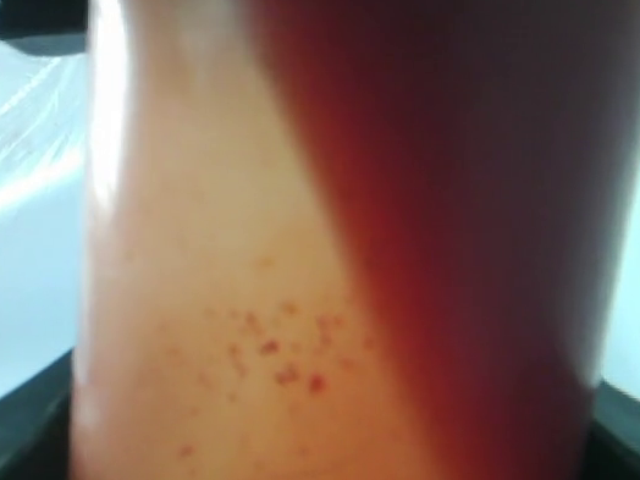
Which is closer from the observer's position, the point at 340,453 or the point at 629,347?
the point at 340,453

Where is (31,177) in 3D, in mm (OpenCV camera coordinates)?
(-257, -55, 526)

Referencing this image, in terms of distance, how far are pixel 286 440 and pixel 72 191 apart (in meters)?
0.505

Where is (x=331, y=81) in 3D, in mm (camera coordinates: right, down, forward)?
(1, -14, 54)

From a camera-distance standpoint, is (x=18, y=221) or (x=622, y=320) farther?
(x=18, y=221)

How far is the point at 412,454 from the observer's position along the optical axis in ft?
0.203

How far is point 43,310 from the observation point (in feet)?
1.656

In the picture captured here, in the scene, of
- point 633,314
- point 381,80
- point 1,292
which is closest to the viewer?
point 381,80

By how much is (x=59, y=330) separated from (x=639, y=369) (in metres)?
0.445

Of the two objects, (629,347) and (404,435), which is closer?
(404,435)

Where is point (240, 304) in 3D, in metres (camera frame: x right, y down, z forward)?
(-0.008, 0.006, 0.059)

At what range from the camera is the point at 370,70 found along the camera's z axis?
54 mm

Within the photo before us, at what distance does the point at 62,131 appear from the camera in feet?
1.762

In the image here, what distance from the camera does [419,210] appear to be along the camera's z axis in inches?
2.24

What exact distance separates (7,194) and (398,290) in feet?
1.791

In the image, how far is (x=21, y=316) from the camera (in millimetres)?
506

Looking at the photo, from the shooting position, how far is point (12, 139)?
1.773 feet

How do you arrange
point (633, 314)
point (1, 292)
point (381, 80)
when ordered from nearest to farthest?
point (381, 80) → point (633, 314) → point (1, 292)

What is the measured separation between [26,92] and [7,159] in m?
0.069

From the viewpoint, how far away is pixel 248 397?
2.38 inches

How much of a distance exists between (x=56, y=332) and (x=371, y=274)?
0.506m

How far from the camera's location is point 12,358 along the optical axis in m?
0.506
